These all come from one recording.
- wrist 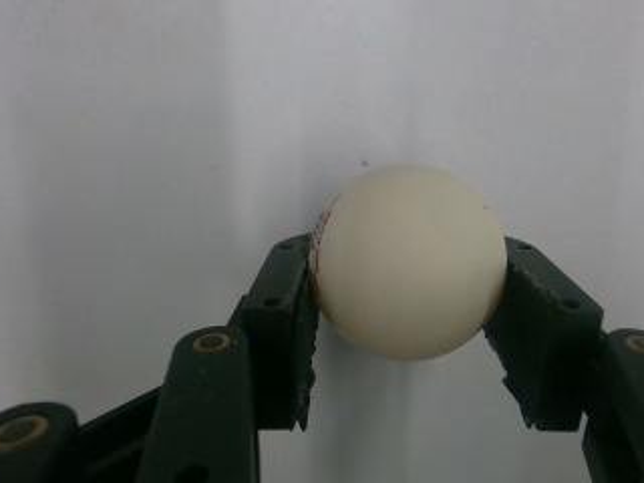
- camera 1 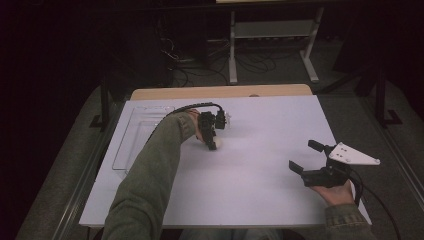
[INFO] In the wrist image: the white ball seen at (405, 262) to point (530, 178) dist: 7.7 cm
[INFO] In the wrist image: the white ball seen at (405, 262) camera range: 6.5 cm
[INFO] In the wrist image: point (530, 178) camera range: 12.2 cm
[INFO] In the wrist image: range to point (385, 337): 6.8 cm
